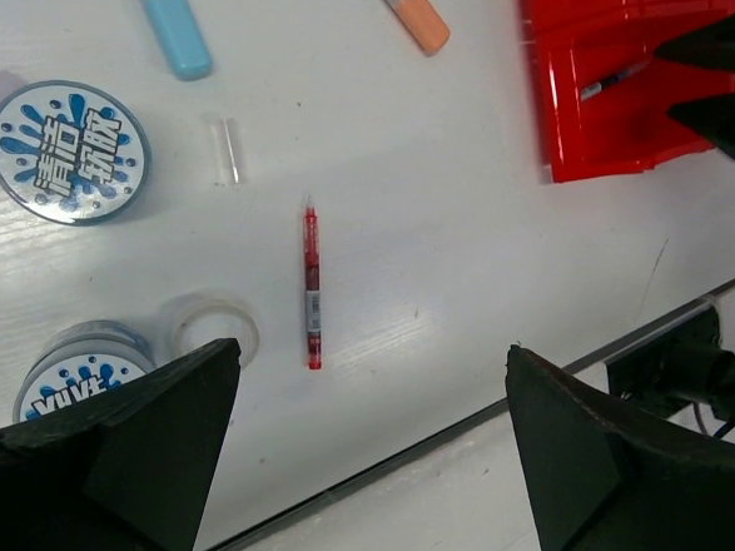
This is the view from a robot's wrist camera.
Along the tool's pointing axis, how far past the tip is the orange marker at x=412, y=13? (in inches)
The gripper's remaining advance to be level with the orange marker at x=412, y=13 is 11.6 inches.
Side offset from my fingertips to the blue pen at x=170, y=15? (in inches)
I need to move sideways to line up with the blue pen at x=170, y=15, and the move is 4.7 inches left.
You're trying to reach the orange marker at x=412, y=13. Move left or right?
To grasp the orange marker at x=412, y=13, the jaws have to slide right.
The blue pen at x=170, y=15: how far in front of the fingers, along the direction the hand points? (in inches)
Moving straight along its axis, the tool tip reaches the level of the blue pen at x=170, y=15 after 8.5 inches.
